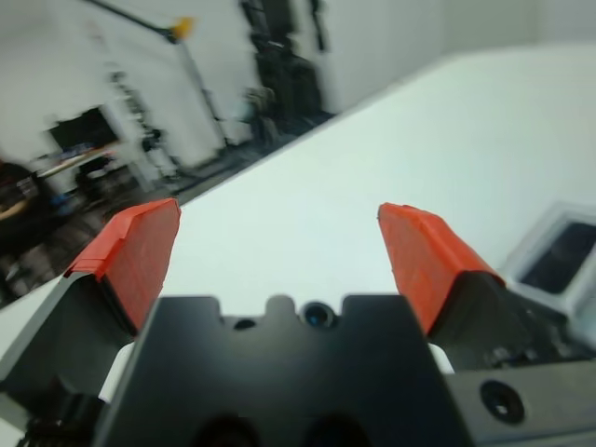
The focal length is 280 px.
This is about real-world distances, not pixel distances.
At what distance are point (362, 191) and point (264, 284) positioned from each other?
21.2 cm

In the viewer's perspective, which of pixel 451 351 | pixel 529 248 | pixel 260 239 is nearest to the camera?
pixel 451 351

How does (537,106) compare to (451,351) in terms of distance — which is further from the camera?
(537,106)

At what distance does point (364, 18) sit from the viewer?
9.028 ft

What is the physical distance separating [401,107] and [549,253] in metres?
0.593

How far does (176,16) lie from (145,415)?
13.312 feet

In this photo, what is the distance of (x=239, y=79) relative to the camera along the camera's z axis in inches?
137.56

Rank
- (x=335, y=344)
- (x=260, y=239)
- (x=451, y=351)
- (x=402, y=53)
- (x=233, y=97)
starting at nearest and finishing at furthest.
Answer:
(x=335, y=344)
(x=451, y=351)
(x=260, y=239)
(x=402, y=53)
(x=233, y=97)

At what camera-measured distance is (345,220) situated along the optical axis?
1.227ft

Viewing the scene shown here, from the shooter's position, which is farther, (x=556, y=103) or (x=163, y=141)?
(x=163, y=141)

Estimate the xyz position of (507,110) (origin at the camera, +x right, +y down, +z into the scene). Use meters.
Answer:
(0.389, -0.211, 0.472)

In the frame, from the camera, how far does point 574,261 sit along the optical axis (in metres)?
0.192

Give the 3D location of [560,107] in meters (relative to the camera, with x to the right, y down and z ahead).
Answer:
(0.434, -0.196, 0.418)

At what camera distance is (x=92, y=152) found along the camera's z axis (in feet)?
10.744

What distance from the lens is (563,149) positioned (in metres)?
0.332

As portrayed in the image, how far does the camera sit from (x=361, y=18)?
2.751 metres

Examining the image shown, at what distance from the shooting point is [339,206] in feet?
1.348

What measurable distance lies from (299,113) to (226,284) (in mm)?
2643

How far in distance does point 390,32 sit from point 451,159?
10.569 ft

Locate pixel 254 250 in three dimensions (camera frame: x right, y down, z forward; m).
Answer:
(-0.036, 0.023, 0.397)

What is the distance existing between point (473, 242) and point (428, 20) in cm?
355.9

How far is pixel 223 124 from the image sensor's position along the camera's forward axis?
3.699 metres

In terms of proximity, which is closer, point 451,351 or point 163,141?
point 451,351
